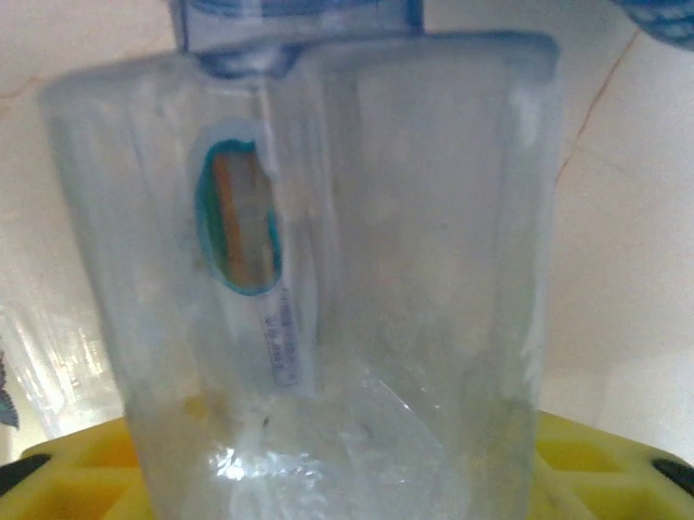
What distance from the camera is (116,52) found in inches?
2.87

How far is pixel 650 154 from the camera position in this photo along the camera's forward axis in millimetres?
82

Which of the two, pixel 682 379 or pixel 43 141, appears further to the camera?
pixel 682 379

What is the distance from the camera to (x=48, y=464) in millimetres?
62

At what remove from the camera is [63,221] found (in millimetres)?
83

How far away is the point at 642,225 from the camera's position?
0.287 ft

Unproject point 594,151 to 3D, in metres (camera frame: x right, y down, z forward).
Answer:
(0.048, -0.021, 0.082)

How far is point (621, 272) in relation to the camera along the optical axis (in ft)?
0.30

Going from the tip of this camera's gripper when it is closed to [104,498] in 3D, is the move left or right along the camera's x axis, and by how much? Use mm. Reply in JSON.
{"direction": "left", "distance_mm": 35}

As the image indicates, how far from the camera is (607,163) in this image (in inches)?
3.25

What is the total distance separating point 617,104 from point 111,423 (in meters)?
0.11

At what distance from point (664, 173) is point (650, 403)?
58mm

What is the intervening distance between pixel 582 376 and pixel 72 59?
12.5cm

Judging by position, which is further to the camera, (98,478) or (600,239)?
(600,239)

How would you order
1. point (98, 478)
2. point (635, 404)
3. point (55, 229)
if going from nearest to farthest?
1. point (98, 478)
2. point (55, 229)
3. point (635, 404)

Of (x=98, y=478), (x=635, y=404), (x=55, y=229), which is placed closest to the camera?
(x=98, y=478)

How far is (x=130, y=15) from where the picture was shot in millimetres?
71

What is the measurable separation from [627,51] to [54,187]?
0.11 m

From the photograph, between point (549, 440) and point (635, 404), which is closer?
point (549, 440)

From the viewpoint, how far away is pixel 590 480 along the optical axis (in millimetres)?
59

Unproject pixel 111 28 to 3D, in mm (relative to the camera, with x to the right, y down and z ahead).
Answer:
(-40, -39, 71)

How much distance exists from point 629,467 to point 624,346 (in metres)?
0.04

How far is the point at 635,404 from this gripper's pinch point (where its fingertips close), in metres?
0.07

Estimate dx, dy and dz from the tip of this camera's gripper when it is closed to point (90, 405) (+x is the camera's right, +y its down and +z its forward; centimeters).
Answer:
(-6.1, 0.1, 0.5)

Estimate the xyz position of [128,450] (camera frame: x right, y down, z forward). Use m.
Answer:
(-0.037, 0.032, 0.072)

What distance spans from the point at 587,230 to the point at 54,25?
10.6 cm
